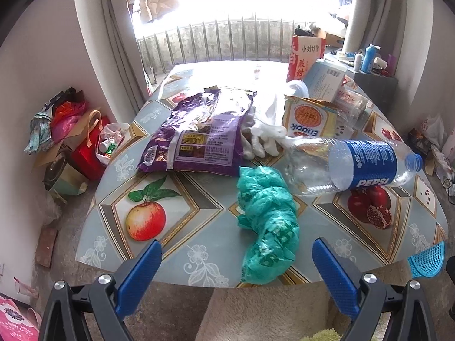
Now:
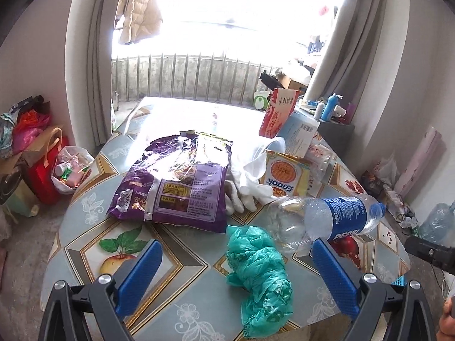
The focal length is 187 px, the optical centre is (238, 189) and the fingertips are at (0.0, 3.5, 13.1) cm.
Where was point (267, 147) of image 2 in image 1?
[287, 92]
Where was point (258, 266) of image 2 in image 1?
[261, 205]
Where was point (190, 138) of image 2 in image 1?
[213, 93]
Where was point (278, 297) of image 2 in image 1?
[274, 238]
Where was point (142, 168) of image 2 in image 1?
[167, 125]
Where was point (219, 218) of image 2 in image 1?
[236, 162]
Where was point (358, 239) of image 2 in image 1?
[391, 191]
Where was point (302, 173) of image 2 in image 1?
[328, 117]
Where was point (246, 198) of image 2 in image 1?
[268, 143]
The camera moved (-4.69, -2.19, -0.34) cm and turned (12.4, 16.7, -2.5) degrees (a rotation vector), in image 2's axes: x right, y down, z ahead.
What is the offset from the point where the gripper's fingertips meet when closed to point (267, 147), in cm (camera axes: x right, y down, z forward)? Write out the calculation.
Match in image 1: (287, 92)
Lens distortion: too large to triangulate
Depth ≈ 30.2 cm
Right of the camera ≈ 4.8 cm
Down from the camera ≈ -7.0 cm
Offset = (right, down, depth) - fingertips = (4.8, -7.0, 30.2) - (0.0, 3.5, 13.1) = (4.8, -10.5, 17.1) cm
Between the fingers? no
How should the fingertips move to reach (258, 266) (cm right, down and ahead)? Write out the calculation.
Match in image 1: (261, 205)
Lens distortion: small
With the camera's turn undone = (261, 205) rotated by (-12.4, -16.7, 2.5) degrees = (204, 248)
Disparity in x = 204 - 258 = -54 px
Pixels from centre = 204 - 238 = -34 px
Depth = (focal length * move right - pixels from centre * move ahead) / disparity = (187 * (-4.69) - (-34) * (-0.34)) / (-54) = (-877.03 - 11.56) / (-54) = -888.59 / (-54) = 16.5 cm
Right of the camera ≈ 1.9 cm
Down from the camera ≈ 7.3 cm
Offset = (right, down, depth) - fingertips = (1.9, 7.3, 16.5) - (0.0, 3.5, 13.1) = (1.9, 3.8, 3.4) cm
Between the fingers? no
